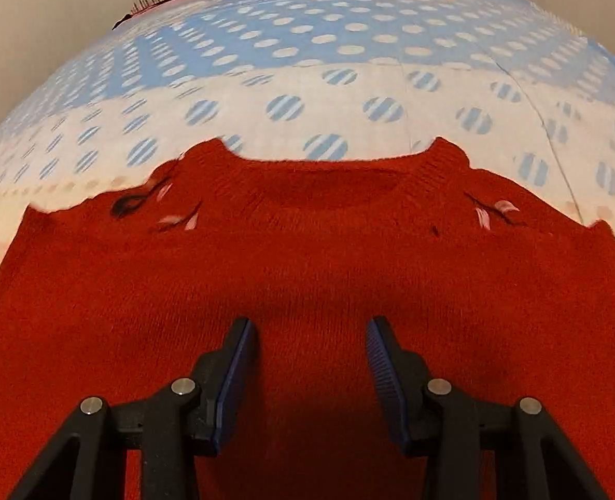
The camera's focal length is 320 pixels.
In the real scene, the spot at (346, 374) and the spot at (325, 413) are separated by 1.6 cm, point to point.
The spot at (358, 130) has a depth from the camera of 19.9 cm.
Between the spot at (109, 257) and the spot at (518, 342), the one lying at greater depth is the spot at (109, 257).
